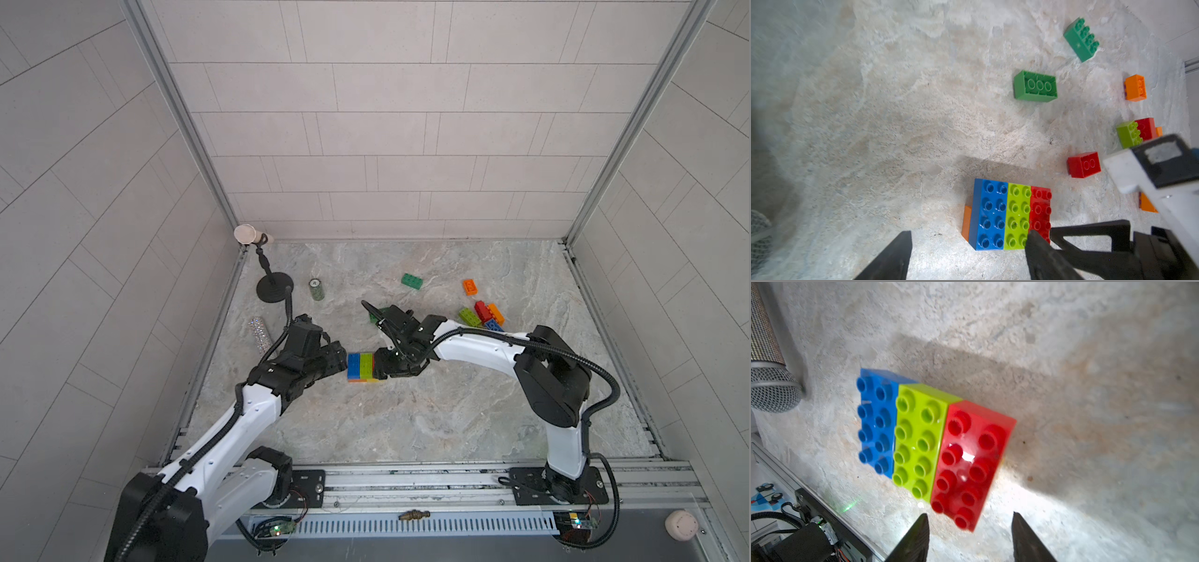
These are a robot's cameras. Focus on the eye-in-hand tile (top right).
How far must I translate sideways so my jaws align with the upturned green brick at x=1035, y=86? right by 9.3 centimetres
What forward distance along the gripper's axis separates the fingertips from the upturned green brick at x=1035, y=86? 16.9 centimetres
